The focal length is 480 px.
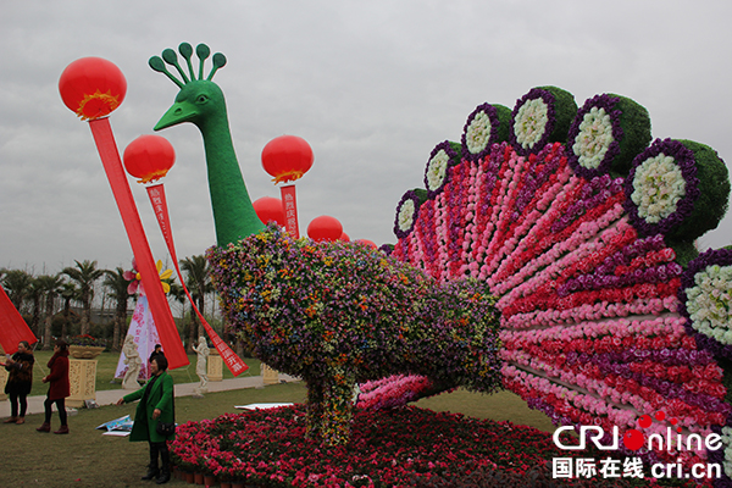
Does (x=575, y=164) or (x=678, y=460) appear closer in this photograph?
(x=678, y=460)

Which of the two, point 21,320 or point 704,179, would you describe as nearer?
point 704,179

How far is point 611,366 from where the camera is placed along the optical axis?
411 cm

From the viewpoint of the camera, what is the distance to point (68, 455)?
5.82 metres

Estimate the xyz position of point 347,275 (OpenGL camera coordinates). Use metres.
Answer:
(-0.19, -0.32, -4.89)

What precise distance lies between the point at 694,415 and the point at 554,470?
1.23m

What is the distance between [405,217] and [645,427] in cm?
420

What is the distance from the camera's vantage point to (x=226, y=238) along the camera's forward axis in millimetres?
4910

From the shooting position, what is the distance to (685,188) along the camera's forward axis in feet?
12.3

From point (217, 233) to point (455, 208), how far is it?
9.68 ft

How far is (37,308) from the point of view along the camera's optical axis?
95.5ft

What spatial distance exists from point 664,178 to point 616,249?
0.69 m

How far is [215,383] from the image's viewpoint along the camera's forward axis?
14.1 m

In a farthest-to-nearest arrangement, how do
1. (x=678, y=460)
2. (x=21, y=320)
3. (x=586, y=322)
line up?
(x=21, y=320), (x=586, y=322), (x=678, y=460)

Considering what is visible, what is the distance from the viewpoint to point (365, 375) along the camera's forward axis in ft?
16.8

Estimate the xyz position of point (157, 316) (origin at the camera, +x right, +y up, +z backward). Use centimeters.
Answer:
(-299, -104, -694)

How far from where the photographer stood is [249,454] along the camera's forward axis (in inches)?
197

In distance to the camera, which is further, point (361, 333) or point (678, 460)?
point (361, 333)

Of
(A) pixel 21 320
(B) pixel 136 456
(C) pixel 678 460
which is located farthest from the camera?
(A) pixel 21 320

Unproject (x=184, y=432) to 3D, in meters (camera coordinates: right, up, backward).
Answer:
(-2.19, -2.28, -5.83)

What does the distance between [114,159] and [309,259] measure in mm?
3791

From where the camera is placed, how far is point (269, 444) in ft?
17.5

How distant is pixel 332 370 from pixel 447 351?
1.25 meters
